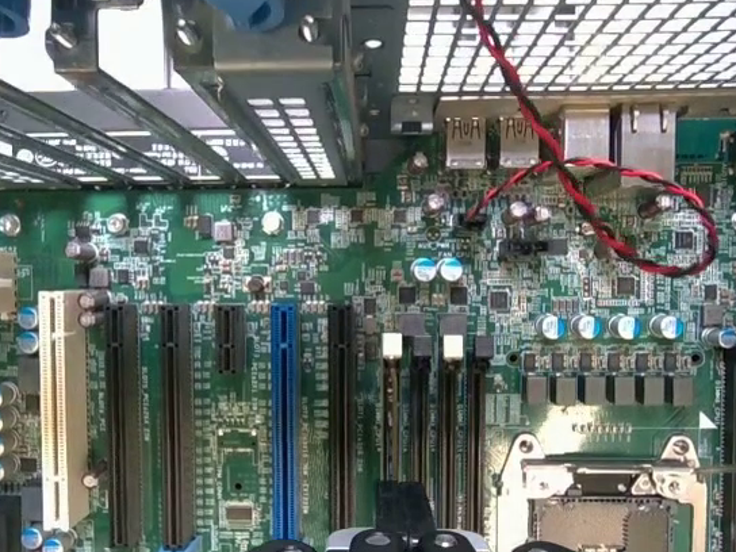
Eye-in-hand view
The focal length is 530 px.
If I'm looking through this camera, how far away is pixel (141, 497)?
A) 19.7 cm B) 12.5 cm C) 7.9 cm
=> A
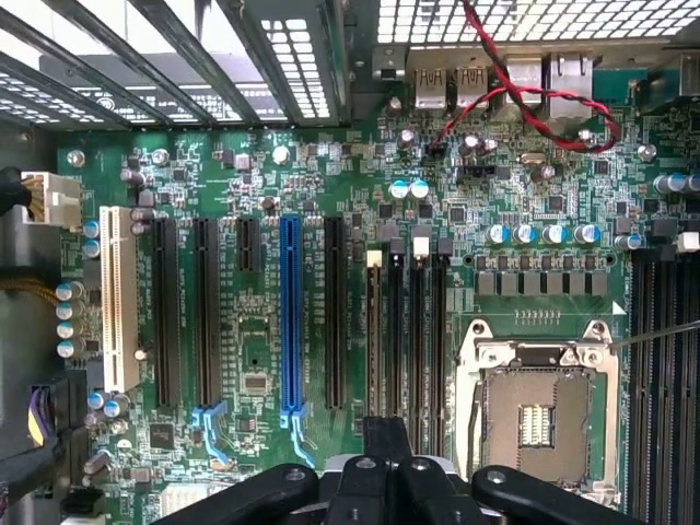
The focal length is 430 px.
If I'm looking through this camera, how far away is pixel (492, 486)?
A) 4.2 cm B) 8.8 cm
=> B
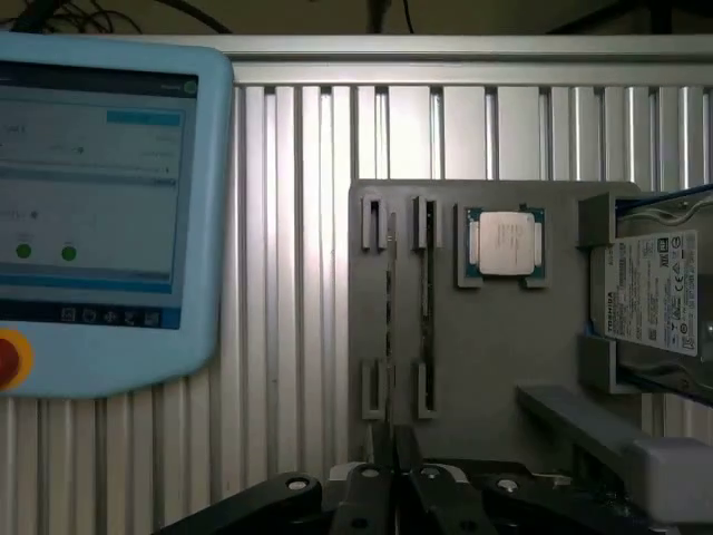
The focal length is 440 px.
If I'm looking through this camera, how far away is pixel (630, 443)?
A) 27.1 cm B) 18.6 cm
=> B
